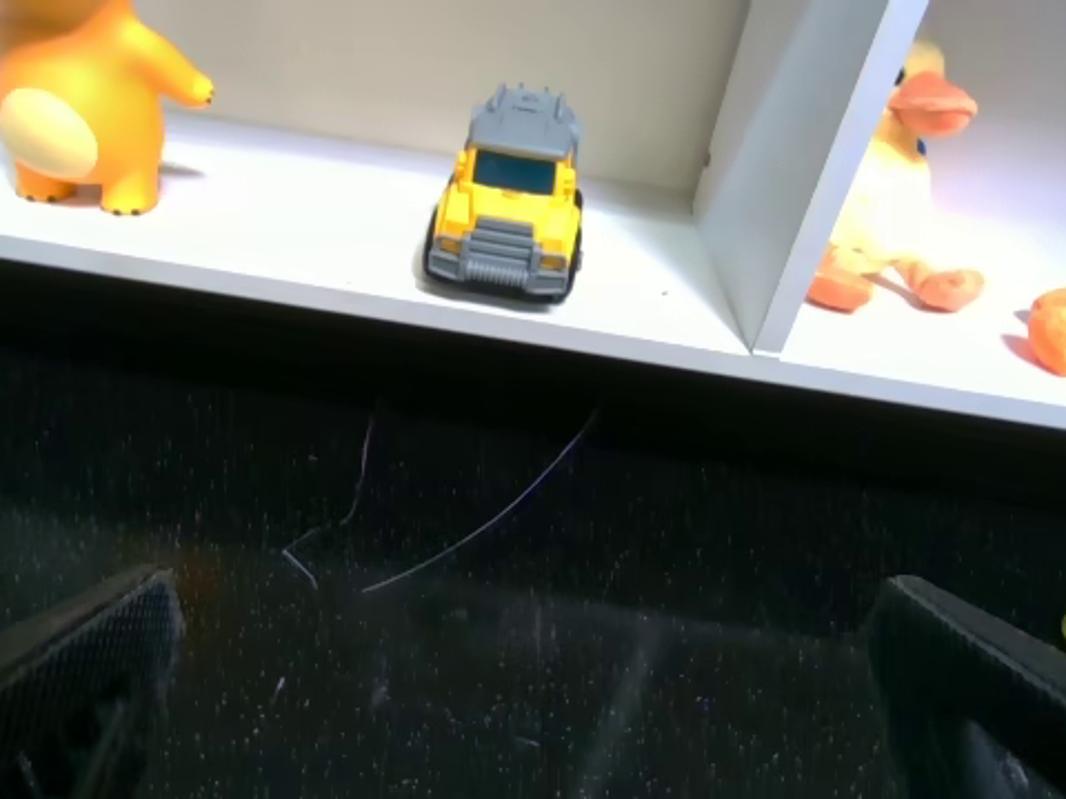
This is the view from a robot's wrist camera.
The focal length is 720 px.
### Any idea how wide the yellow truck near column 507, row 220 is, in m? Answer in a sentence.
The real-world width of the yellow truck near column 507, row 220 is close to 0.051 meters.

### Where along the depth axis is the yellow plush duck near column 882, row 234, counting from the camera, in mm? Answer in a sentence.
The camera is separated from the yellow plush duck near column 882, row 234 by 333 millimeters.

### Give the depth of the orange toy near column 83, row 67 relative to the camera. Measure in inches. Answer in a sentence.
In this image, the depth of the orange toy near column 83, row 67 is roughly 11.2 inches.

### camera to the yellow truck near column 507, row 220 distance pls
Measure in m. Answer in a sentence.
The camera sees the yellow truck near column 507, row 220 at a depth of 0.269 meters.

